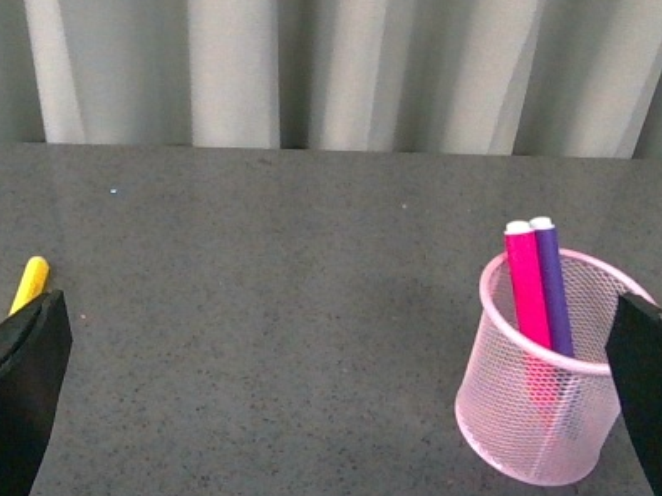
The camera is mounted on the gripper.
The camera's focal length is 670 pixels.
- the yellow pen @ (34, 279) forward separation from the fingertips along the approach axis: 29.1 centimetres
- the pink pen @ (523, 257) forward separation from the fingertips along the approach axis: 18.8 centimetres
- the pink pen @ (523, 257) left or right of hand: right
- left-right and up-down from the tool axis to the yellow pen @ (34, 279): 17.3 centimetres to the left, 22.4 centimetres down
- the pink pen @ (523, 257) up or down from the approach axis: down
